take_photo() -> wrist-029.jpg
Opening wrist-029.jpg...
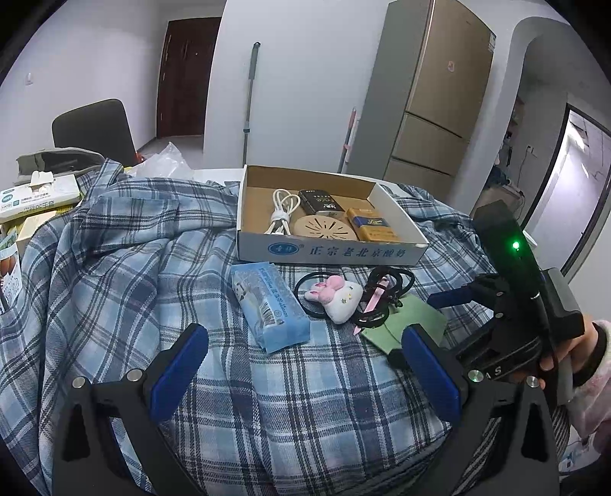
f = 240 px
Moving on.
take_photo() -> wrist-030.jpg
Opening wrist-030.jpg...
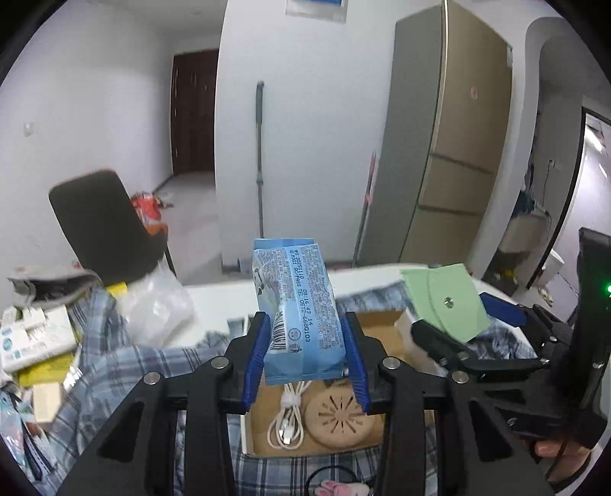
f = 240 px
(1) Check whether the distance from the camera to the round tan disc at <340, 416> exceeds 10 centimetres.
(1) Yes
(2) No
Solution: 1
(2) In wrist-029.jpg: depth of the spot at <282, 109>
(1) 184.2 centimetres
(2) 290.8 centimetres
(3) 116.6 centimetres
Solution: 3
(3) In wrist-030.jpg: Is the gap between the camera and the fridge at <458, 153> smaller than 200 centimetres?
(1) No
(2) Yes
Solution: 2
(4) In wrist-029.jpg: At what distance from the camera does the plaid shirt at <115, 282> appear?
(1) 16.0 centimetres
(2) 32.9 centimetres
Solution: 1
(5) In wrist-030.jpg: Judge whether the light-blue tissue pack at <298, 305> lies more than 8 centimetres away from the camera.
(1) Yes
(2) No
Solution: 1
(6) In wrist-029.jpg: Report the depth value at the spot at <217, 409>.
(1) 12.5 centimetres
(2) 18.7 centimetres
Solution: 1
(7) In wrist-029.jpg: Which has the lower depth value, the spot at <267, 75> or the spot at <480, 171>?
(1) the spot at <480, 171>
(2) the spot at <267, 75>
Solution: 2
